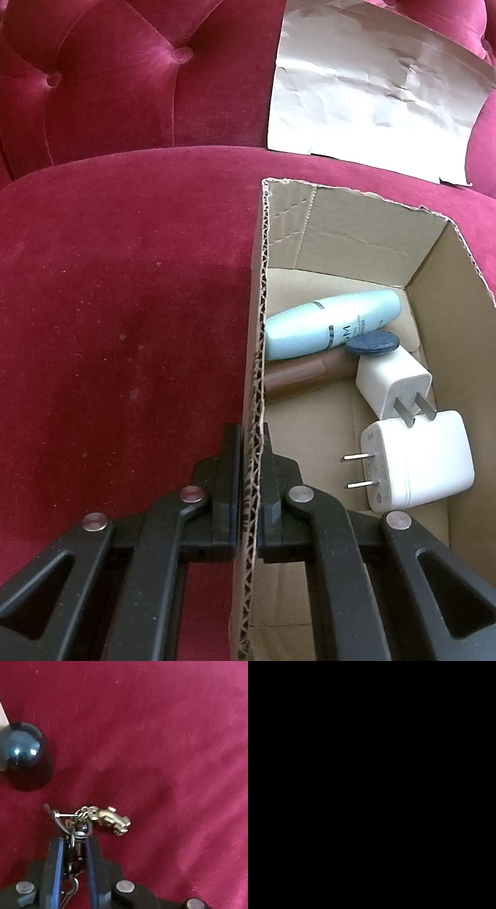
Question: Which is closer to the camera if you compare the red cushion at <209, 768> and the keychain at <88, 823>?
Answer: The keychain is closer to the camera.

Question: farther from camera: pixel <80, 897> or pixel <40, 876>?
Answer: Pixel <80, 897> is further away.

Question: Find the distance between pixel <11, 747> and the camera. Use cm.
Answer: The depth is 12.3 cm.

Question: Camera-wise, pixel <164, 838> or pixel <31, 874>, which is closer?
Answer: Pretty sure it's pixel <31, 874>.

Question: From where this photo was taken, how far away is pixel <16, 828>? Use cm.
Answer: 13.9 cm from the camera.

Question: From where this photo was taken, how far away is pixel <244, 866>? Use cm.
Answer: Maybe 14.6 cm.

